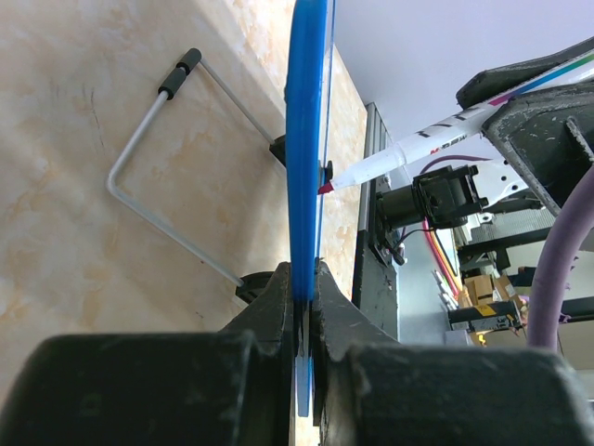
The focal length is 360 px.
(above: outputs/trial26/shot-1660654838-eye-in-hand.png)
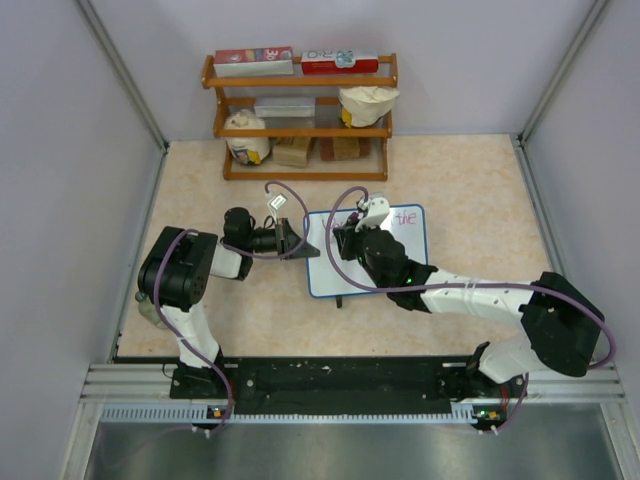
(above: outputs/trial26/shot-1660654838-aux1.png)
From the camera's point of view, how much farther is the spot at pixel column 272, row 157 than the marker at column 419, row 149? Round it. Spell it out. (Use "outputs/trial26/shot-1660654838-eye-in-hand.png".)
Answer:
twenty-one centimetres
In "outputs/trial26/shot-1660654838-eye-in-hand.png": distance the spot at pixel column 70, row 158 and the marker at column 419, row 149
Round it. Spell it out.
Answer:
sixteen centimetres
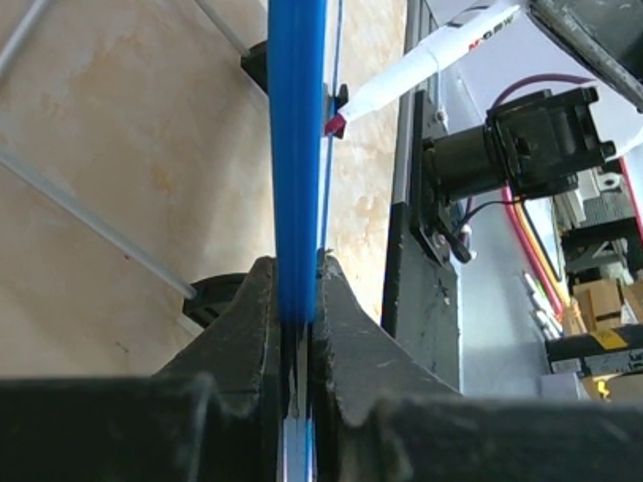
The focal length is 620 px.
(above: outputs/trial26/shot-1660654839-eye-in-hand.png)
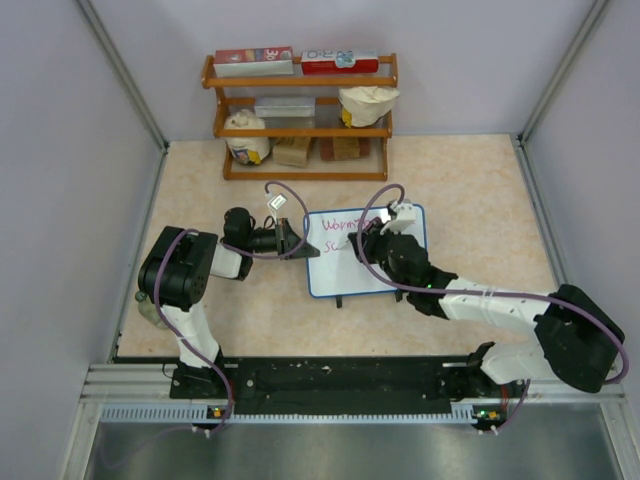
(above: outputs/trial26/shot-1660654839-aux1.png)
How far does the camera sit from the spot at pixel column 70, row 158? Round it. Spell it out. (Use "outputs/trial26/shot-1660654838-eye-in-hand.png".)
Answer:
seventeen centimetres
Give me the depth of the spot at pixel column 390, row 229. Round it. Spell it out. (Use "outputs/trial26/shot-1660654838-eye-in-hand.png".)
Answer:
fifty-nine centimetres
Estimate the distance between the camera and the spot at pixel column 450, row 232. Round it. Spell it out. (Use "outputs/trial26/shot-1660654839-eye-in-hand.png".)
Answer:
fifty-eight centimetres
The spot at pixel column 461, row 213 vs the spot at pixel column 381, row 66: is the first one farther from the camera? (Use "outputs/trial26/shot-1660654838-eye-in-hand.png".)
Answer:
no
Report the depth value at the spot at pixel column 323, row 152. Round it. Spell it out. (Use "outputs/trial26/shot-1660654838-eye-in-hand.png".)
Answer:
forty-six centimetres
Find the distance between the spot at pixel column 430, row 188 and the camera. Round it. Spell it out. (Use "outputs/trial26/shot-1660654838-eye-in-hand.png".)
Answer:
fifty-two centimetres
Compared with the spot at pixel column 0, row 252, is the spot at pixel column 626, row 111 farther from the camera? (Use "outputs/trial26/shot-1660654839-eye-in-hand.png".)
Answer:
yes
